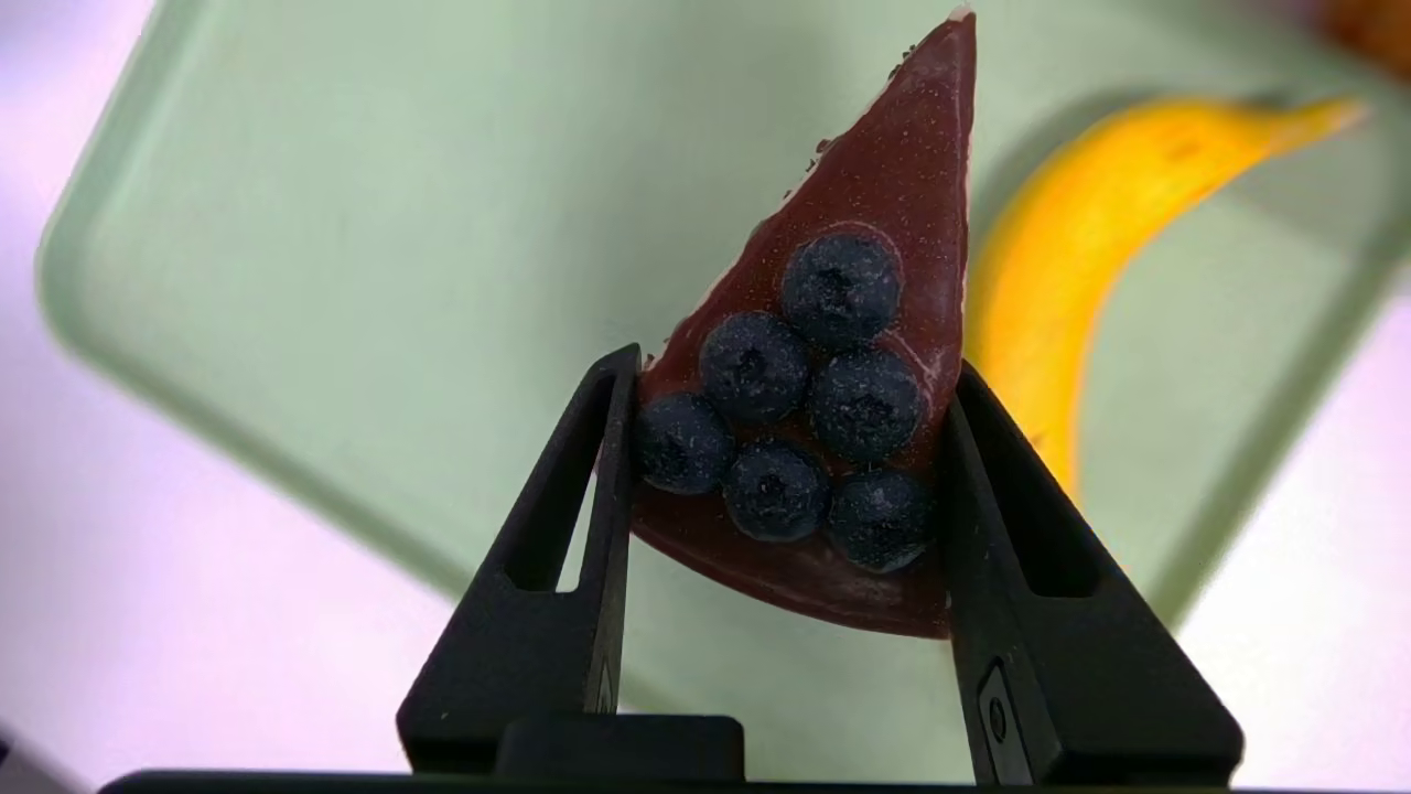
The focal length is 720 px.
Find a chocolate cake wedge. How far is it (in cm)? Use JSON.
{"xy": [838, 387], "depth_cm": 11.0}
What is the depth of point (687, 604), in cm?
22.9
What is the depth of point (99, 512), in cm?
25.8
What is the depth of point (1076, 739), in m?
0.068
